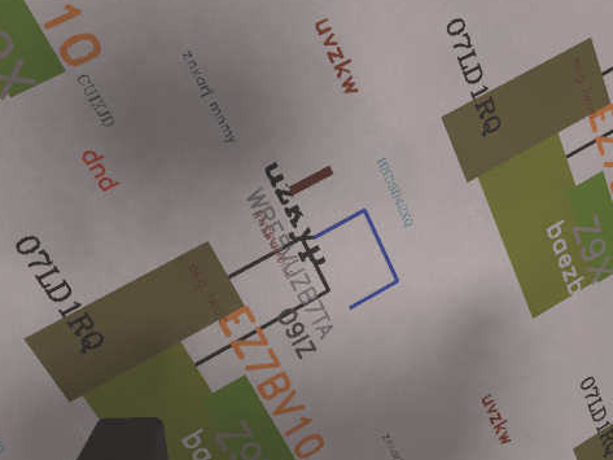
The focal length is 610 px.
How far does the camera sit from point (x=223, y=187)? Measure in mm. approx. 131 mm
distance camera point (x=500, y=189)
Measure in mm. approx. 147 mm
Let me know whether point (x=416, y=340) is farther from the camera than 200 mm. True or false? false
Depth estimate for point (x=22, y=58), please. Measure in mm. approx. 118 mm
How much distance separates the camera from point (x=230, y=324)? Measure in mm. approx. 138 mm
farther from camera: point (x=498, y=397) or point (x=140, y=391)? point (x=498, y=397)
